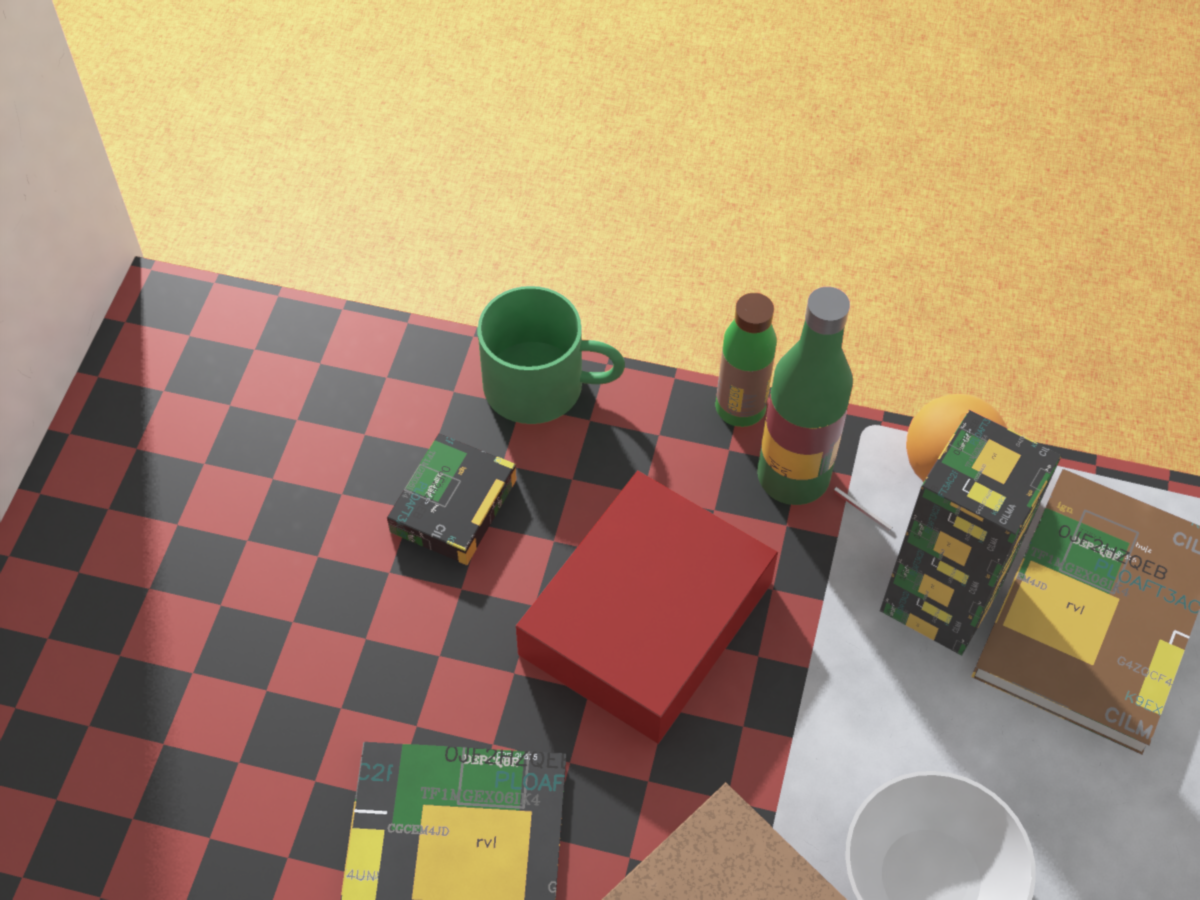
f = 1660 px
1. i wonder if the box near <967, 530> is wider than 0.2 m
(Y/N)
N
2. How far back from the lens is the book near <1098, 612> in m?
approx. 1.28 m
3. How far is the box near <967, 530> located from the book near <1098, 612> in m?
approx. 0.20 m
